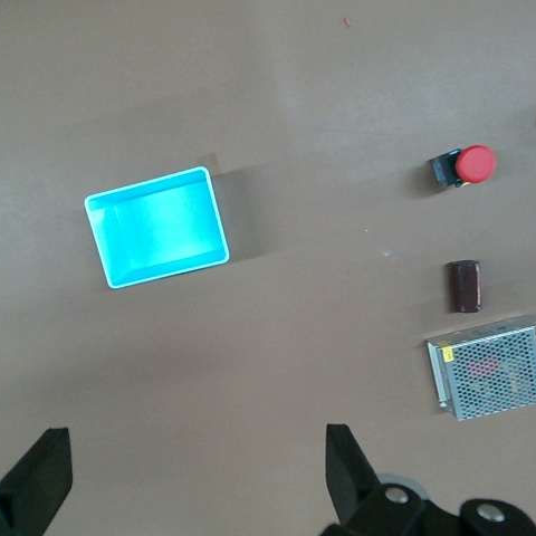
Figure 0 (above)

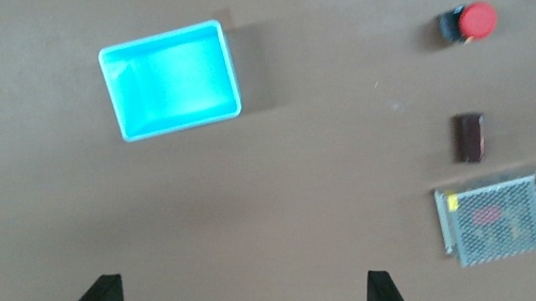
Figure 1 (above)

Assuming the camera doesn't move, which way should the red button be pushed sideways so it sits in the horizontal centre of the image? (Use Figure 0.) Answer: Left
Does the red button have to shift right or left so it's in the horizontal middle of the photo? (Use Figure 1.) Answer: Left
